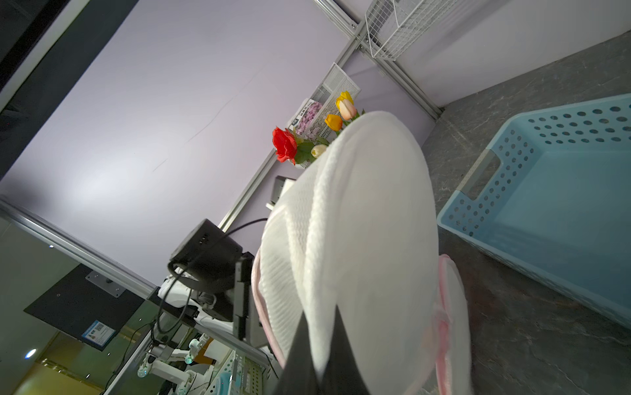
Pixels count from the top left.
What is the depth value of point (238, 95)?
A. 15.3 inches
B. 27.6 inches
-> B
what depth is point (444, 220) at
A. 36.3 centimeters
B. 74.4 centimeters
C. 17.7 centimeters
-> A
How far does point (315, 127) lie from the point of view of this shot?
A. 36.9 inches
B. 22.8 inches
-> B
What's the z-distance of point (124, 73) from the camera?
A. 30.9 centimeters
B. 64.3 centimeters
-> B
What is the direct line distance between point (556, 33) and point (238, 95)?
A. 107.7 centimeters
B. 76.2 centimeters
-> B
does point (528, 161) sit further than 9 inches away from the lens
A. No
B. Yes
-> B
